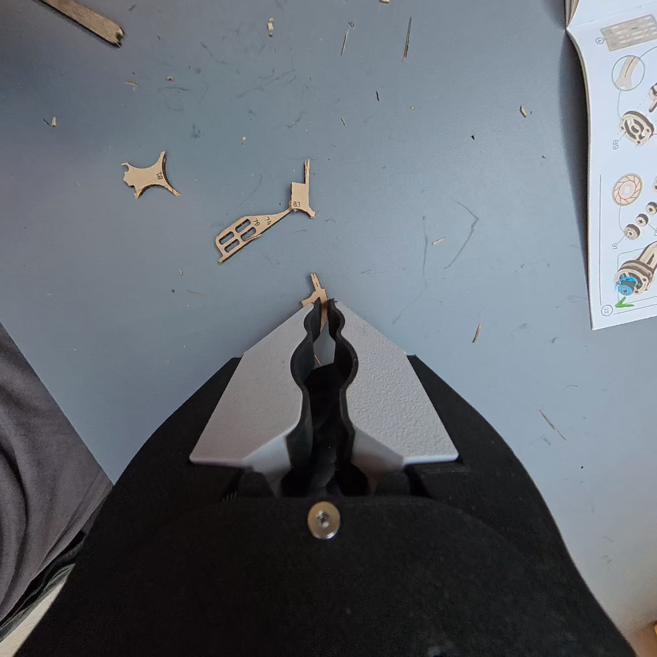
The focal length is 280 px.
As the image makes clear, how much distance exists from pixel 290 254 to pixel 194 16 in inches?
4.73

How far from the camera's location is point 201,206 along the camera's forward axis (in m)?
0.15

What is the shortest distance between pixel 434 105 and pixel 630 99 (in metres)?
0.09

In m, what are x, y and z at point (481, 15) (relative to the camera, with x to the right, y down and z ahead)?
(0.074, -0.151, 0.133)

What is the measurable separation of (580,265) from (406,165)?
111mm

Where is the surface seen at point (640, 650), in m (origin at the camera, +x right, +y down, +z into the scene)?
(0.219, 0.226, 0.193)

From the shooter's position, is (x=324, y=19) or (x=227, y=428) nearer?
(x=227, y=428)

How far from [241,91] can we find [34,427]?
0.26 m

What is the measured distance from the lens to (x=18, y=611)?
304 mm

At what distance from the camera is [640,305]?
0.15m

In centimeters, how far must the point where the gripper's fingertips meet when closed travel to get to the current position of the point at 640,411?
20.0

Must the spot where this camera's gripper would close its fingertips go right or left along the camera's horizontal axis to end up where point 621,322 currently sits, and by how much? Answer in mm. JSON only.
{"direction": "right", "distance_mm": 169}

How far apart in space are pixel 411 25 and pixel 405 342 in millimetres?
158

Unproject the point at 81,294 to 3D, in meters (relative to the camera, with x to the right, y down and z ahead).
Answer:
(-0.141, -0.019, 0.157)

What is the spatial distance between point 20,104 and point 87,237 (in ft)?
0.23

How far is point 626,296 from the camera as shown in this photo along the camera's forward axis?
0.15 m

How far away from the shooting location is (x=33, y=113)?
142 mm

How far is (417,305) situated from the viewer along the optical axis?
0.16 metres

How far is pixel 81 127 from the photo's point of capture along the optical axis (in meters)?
0.14

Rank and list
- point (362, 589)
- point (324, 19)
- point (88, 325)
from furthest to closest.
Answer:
1. point (88, 325)
2. point (324, 19)
3. point (362, 589)

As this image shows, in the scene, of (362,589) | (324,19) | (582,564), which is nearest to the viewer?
(362,589)

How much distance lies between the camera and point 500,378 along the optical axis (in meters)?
0.16

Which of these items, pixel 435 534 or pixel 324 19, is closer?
pixel 435 534

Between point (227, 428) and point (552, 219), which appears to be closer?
point (227, 428)

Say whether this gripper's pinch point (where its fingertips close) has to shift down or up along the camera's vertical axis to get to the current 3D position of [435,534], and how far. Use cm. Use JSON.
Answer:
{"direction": "down", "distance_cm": 4.9}

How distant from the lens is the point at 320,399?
0.492 ft

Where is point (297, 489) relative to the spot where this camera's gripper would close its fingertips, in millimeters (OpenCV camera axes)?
(-16, 105, 4)
